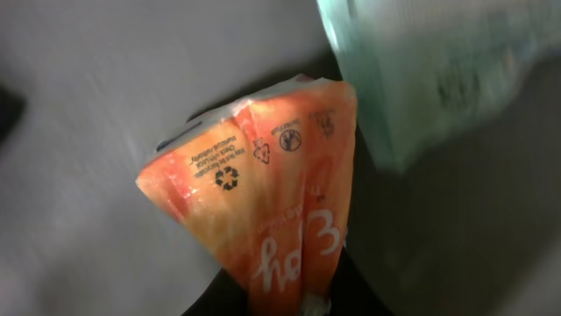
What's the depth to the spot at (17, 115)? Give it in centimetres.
7.9 centimetres or so.
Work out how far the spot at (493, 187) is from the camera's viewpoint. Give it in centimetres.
Somewhere near 11.9 centimetres.
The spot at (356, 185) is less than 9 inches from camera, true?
Yep.
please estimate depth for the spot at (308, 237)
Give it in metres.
About 0.066 metres.
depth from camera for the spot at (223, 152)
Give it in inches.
Close to 2.6 inches.
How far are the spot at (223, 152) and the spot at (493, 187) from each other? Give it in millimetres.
It comes to 116 millimetres.
